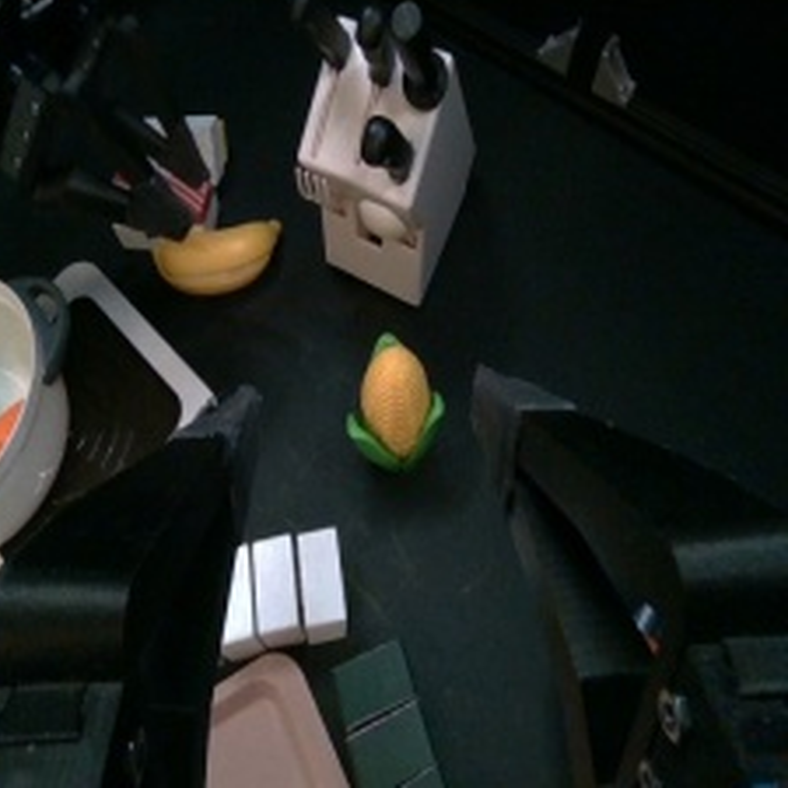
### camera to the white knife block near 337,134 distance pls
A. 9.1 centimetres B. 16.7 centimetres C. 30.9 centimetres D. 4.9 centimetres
C

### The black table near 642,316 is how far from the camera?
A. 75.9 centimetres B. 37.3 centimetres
B

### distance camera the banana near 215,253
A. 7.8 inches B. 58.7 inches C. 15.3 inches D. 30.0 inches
C

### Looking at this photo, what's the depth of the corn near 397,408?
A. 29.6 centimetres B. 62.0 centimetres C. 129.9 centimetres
A

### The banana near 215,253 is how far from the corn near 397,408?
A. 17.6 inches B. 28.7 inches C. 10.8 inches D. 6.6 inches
D

